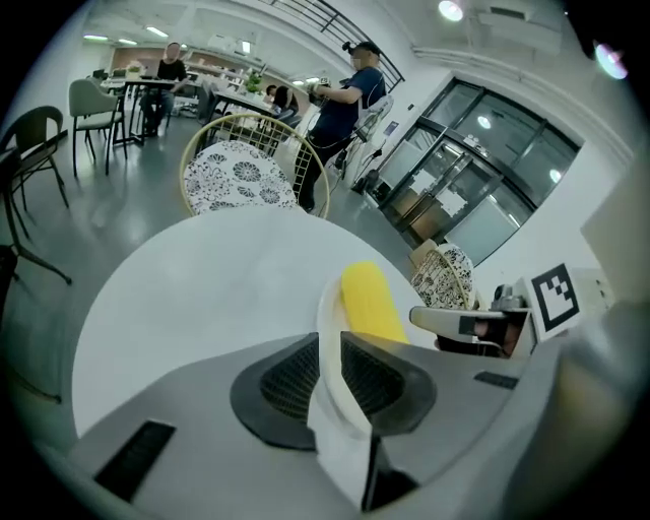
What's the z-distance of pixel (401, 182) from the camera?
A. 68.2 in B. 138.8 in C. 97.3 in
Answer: B. 138.8 in
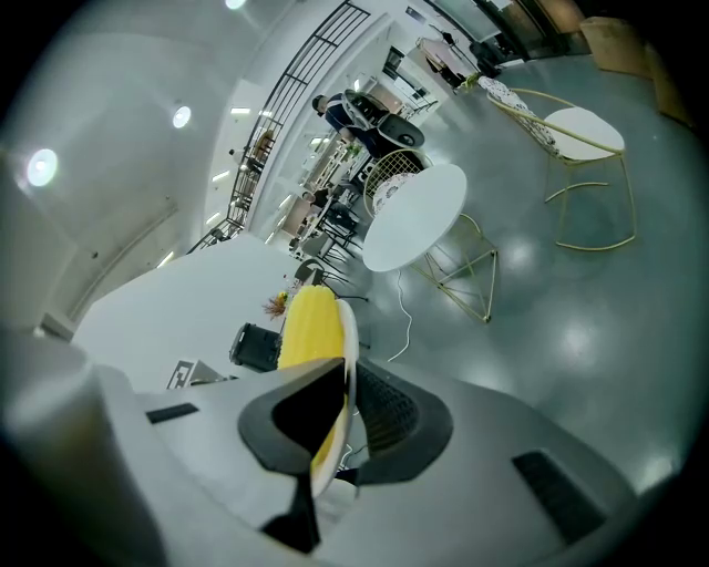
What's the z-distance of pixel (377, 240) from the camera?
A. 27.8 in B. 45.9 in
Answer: A. 27.8 in
